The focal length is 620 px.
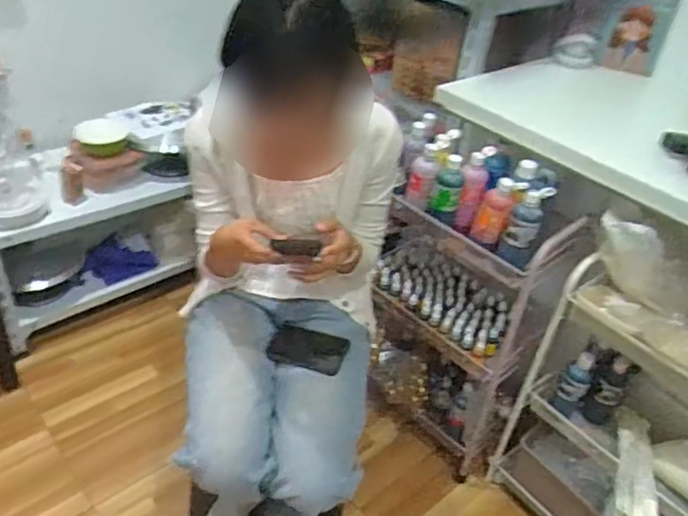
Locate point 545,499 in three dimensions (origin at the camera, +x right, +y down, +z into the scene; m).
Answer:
(0.464, 0.558, 1.424)

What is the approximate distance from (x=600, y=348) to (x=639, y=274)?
230 mm

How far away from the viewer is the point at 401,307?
1.442 metres

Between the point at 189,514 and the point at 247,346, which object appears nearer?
the point at 247,346

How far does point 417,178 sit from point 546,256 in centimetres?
31.1

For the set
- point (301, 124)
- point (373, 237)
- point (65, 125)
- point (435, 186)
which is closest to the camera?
point (301, 124)

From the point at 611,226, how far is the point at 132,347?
1.276m

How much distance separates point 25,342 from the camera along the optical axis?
164.1 centimetres

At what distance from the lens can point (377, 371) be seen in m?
1.628

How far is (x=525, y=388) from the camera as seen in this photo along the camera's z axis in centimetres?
137.3

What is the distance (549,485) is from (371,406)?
47.8 cm

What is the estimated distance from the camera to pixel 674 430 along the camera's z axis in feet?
3.802

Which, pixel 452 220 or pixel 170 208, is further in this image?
pixel 170 208

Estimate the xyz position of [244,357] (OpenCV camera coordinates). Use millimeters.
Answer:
(-168, 168, 1044)

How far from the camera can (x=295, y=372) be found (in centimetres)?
106.7

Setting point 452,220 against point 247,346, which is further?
point 452,220

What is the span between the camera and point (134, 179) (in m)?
1.741

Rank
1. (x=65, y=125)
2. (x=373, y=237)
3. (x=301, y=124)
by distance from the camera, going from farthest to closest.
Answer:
1. (x=65, y=125)
2. (x=373, y=237)
3. (x=301, y=124)

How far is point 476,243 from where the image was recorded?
1.264 meters

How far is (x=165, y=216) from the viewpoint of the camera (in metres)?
1.905

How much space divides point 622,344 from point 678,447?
0.724ft

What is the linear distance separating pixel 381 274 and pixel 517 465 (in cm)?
55.6

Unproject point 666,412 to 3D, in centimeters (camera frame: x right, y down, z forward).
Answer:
(61.1, 29.1, 116.6)
